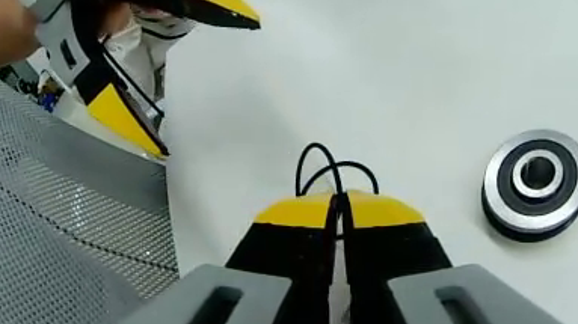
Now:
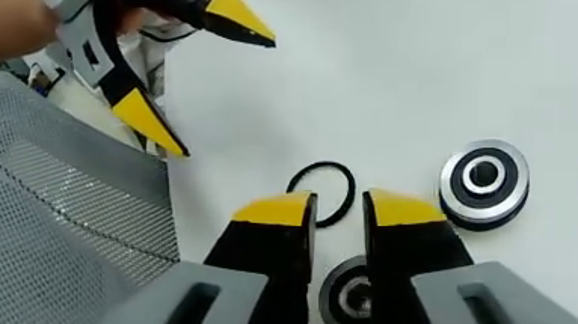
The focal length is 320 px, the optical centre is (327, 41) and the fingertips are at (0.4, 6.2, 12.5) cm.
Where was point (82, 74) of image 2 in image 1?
[59, 74]
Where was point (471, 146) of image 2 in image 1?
[518, 139]
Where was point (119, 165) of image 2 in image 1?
[113, 171]
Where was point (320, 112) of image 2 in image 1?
[330, 105]
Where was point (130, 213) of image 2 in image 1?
[126, 222]
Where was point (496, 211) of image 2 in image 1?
[554, 218]
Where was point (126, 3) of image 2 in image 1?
out of view
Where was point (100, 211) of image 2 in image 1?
[96, 222]
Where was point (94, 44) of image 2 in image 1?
[71, 42]
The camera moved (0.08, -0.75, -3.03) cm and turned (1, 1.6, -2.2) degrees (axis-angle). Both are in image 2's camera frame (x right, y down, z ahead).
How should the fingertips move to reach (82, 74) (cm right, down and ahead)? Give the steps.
Same point in image 1: (59, 74)
Lens distortion: too large to triangulate
Depth by eye: about 15.3 cm
Right of the camera: about -15.1 cm
Down from the camera: about 2.1 cm
Offset = (right, down, depth) - fingertips = (-15.1, 2.1, 15.3) - (0.4, 6.2, 12.5) = (-15.5, -4.1, 2.8) cm
Between the fingers? no
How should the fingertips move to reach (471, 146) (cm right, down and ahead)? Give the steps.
Same point in image 1: (518, 139)
Lens distortion: too large to triangulate
Depth by eye: about 13.4 cm
Right of the camera: about 6.8 cm
Down from the camera: about 5.0 cm
Offset = (right, down, depth) - fingertips = (6.8, 5.0, 13.4) - (0.4, 6.2, 12.5) = (6.4, -1.2, 0.9) cm
Between the fingers? no
